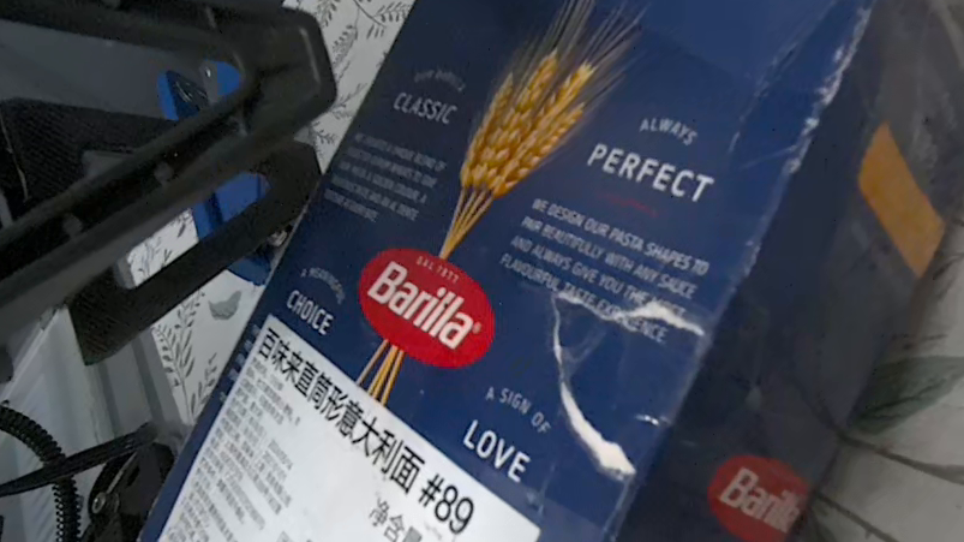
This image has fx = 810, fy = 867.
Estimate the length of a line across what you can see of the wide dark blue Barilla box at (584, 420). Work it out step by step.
True size ≈ 14.7 cm
Opposite edges: (277, 270), (801, 526)
Apparent size = √((801 - 277)² + (526 - 270)²) = 583 px
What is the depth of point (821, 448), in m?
0.169
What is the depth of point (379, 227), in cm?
20.0
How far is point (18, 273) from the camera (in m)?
0.114
